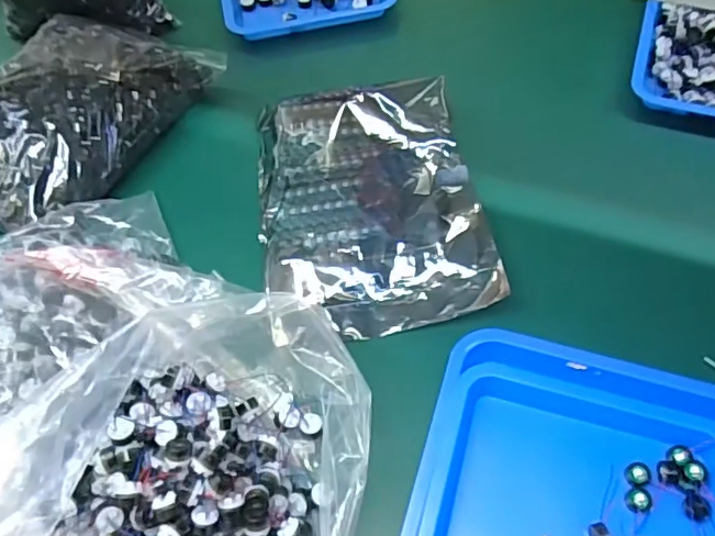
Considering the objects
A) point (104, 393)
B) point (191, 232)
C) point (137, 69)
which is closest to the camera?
point (104, 393)

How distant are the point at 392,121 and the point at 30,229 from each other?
1.426ft

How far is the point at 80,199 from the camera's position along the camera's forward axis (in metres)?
0.744

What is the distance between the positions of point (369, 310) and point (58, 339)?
0.304 m

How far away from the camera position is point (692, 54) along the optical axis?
31.96 inches

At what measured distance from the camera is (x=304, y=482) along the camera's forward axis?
0.581 meters

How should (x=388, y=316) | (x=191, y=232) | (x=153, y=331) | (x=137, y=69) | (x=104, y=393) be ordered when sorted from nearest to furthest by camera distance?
(x=104, y=393)
(x=153, y=331)
(x=388, y=316)
(x=137, y=69)
(x=191, y=232)

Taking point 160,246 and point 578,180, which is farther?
point 578,180

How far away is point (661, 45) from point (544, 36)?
0.518ft

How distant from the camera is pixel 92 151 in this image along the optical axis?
0.744 m

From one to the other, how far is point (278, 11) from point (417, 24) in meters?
0.218

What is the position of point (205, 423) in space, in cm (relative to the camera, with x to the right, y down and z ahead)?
(-13.5, 13.8, 55.5)

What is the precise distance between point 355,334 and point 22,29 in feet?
2.342

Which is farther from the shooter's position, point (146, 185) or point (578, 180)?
point (578, 180)

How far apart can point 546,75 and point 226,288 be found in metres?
0.576

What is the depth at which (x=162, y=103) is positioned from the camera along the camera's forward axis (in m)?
0.823

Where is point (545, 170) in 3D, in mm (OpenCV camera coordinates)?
(290, -150, 945)

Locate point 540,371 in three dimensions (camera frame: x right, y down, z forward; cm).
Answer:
(18.2, 10.3, 60.6)

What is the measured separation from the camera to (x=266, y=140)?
2.591 ft

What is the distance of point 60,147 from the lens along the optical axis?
726 millimetres

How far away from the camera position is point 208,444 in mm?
531

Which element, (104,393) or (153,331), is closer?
(104,393)

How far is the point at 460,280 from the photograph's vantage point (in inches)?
26.42
